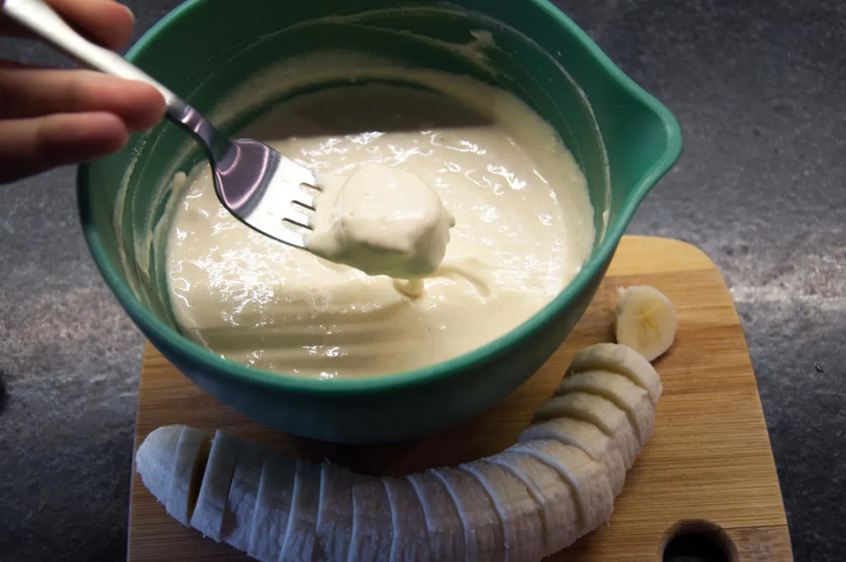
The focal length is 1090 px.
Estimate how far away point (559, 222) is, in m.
0.397
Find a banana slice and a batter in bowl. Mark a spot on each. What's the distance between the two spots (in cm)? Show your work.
Banana slice: pixel (584, 443), depth ≈ 34.6 cm
Batter in bowl: pixel (366, 309), depth ≈ 37.3 cm
Offset across the image ≈ 8.1 cm
Depth offset = 37.3 − 34.6 = 2.7 cm
Straight-line distance = √(offset across the image² + depth offset²) = √(8.1² + 2.7²) = 8.5 cm
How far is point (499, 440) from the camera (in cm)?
36.8
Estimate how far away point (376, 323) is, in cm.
36.9
